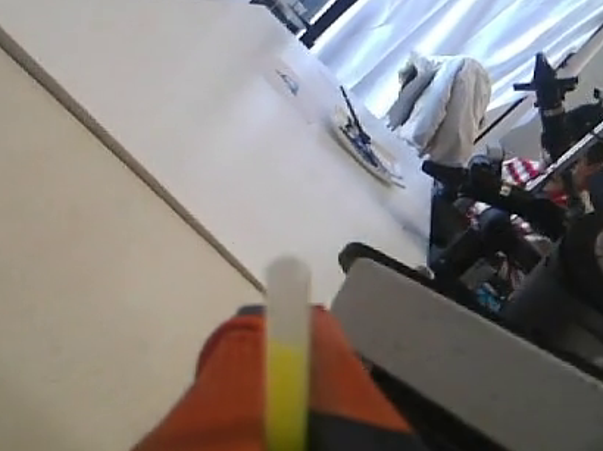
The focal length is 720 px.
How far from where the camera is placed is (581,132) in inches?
63.34

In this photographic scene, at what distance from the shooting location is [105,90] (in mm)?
876

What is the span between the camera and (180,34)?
1.29 metres

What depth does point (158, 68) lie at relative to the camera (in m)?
1.07

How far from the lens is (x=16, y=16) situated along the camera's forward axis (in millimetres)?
836

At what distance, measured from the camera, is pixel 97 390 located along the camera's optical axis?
0.53 metres

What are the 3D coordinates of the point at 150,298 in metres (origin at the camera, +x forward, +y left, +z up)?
(0.656, 0.136, -0.066)

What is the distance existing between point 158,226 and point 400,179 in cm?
104.0

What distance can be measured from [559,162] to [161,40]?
0.87 meters

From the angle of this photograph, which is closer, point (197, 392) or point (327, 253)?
point (197, 392)

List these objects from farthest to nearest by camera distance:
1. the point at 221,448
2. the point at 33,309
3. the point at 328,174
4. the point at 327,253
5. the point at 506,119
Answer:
the point at 506,119 > the point at 328,174 > the point at 327,253 > the point at 33,309 > the point at 221,448

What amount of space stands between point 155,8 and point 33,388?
958 mm

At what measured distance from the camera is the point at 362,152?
5.334 ft

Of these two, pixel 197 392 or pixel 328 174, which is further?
pixel 328 174

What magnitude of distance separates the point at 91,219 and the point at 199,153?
0.30 metres

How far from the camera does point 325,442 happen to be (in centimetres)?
7.9

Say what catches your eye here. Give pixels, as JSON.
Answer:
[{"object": "stick", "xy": [283, 434]}]

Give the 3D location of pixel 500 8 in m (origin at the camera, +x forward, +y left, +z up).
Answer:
(3.341, -0.926, 1.013)
